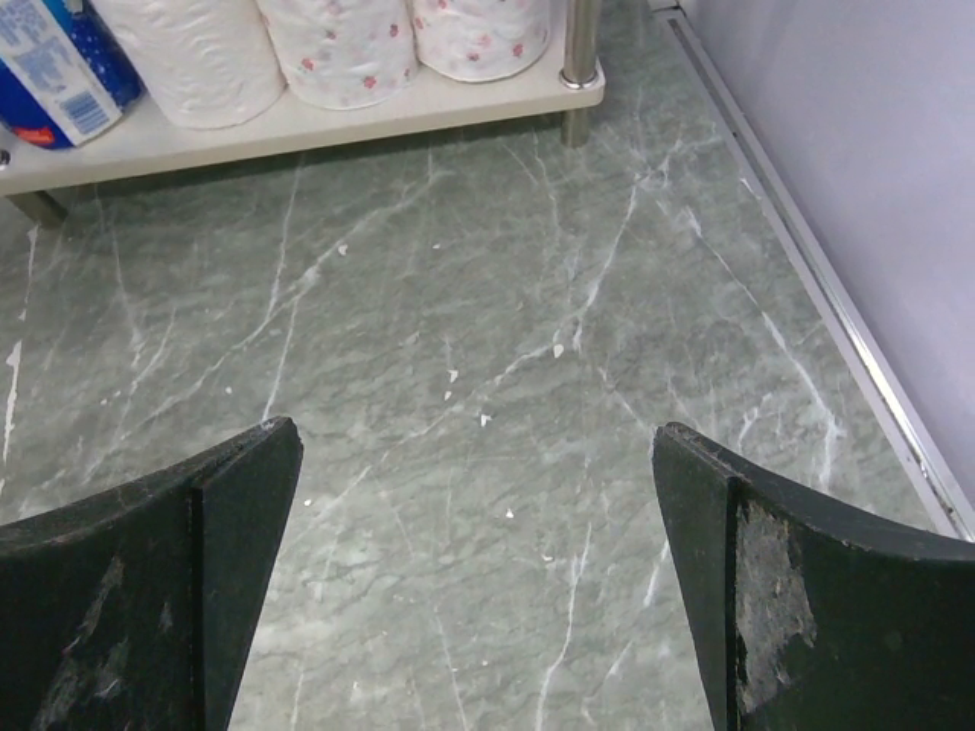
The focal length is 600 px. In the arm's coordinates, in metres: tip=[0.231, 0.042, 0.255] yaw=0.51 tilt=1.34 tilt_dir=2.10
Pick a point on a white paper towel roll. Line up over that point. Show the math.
White paper towel roll: pixel (201, 54)
Where the gripper would land: (524, 563)
Error right in the picture ≈ -0.211 m
Error up in the picture ≈ 0.317 m
Picture right, in the arm's axes = (cos(yaw), sin(yaw)) = (cos(0.51), sin(0.51)) = (0.873, 0.488)
Picture up, in the arm's axes = (-sin(yaw), cos(yaw)) = (-0.488, 0.873)
Move = error right × picture right + error up × picture up = -0.211 × (0.873, 0.488) + 0.317 × (-0.488, 0.873) = (-0.339, 0.174) m
Goal = tip + move = (0.231, 0.042) + (-0.339, 0.174) = (-0.108, 0.216) m
Distance to move = √((-0.339)² + 0.174²) = 0.381 m
Lined up before moving (within 0.02 m)? 0.381 ≥ 0.02, so no
